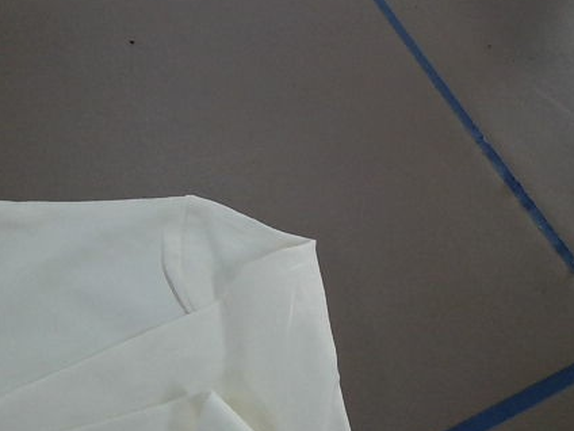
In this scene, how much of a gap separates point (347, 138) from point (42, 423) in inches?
9.19

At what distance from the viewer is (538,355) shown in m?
0.345

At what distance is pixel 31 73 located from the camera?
38.6cm

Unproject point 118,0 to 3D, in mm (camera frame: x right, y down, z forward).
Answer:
(-112, -143, 430)

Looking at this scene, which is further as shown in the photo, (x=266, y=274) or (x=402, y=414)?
(x=266, y=274)

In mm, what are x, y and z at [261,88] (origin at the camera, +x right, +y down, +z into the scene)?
(-16, -82, 412)

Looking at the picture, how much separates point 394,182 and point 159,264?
0.152 metres

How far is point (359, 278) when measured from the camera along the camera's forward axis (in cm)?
35.2

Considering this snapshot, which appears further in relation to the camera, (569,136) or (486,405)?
(569,136)

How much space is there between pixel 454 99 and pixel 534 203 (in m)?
0.094

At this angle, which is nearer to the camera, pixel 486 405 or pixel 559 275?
pixel 486 405

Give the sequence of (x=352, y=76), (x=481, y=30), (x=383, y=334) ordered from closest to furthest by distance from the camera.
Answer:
(x=383, y=334), (x=352, y=76), (x=481, y=30)

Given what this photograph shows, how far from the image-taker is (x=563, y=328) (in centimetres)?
35.7

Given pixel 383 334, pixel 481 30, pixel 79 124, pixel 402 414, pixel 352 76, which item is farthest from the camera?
pixel 481 30

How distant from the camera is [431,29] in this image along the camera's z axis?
476 millimetres

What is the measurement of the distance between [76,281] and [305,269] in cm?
11.7

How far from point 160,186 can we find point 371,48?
0.191 metres

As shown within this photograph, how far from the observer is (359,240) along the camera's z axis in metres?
0.365

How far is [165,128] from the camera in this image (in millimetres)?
383

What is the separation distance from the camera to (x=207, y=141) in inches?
15.06

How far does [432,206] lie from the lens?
15.23 inches

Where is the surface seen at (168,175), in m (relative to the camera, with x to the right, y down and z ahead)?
(-0.067, -0.023, 0.365)

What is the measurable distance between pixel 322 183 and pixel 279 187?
1.07 inches
